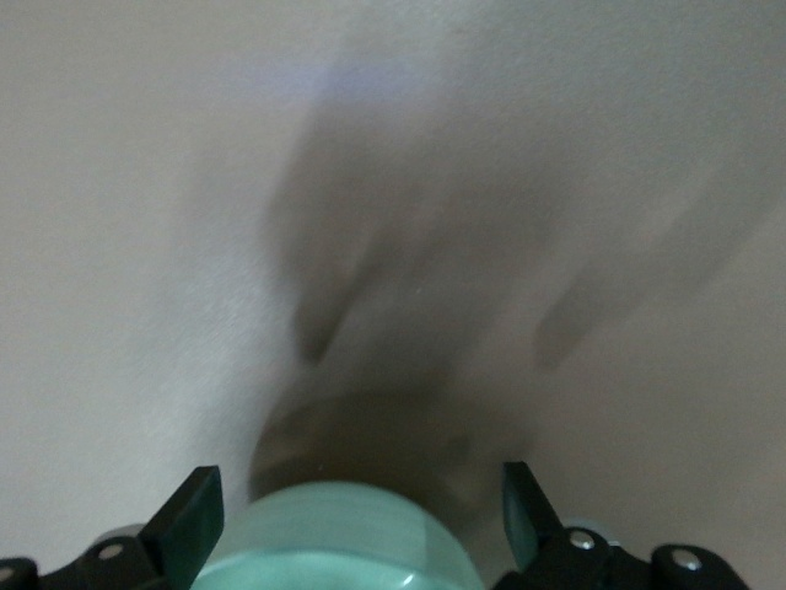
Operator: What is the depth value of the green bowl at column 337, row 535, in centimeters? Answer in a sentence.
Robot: It's about 16.1 centimeters away.
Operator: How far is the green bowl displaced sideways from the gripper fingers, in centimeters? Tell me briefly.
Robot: 0.9 centimeters left, roughly.
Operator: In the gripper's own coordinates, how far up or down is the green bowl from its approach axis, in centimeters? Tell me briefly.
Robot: 2.1 centimeters down relative to the gripper axis.
